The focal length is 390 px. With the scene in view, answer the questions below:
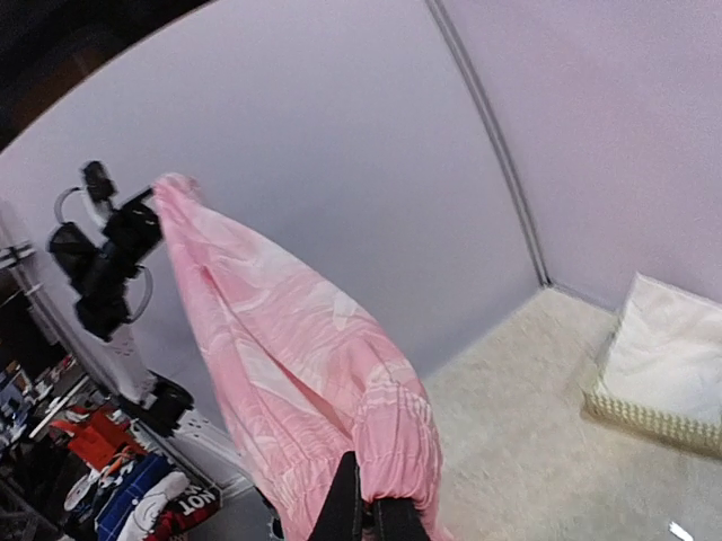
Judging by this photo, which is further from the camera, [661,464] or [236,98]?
[236,98]

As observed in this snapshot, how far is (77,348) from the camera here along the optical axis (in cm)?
64.4

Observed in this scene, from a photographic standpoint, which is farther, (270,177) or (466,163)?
(466,163)

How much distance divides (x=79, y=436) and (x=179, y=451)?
31.1 centimetres

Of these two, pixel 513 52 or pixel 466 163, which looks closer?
pixel 513 52

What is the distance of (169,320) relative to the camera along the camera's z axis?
27.11 inches

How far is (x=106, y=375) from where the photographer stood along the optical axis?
2.232ft

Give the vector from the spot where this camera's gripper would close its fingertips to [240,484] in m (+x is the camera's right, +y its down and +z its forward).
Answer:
(-0.300, 0.474, 0.717)

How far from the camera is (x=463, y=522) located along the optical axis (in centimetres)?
51.6

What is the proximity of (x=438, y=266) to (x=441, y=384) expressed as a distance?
0.879ft

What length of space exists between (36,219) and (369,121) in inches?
27.89

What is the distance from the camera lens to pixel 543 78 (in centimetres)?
59.4

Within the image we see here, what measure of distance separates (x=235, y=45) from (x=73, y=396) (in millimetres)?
986

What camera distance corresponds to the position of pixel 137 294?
65.5cm

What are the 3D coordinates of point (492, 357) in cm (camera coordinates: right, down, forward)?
(29.1, 20.0, 81.7)

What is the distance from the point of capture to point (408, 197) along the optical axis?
0.796m

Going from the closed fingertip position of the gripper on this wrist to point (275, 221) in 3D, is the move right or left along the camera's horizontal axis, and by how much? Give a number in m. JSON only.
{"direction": "left", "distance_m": 0.169}

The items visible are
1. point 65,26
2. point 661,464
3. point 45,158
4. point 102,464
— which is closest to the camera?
point 661,464

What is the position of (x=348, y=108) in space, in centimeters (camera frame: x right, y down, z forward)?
(-2.9, -31.4, 71.1)

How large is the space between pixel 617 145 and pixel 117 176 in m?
0.895

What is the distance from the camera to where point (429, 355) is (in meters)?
0.915

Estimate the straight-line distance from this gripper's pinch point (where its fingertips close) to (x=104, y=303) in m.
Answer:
0.514

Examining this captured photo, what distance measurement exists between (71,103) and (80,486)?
2.961 ft

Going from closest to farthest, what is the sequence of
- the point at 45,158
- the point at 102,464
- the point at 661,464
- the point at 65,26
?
the point at 661,464 → the point at 45,158 → the point at 102,464 → the point at 65,26

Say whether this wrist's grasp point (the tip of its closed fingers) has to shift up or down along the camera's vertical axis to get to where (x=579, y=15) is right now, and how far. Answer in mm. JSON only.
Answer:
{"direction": "up", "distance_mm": 443}

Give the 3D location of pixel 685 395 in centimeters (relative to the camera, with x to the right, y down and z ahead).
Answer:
(53.1, 20.8, 45.5)

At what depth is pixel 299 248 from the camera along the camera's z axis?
29.67 inches
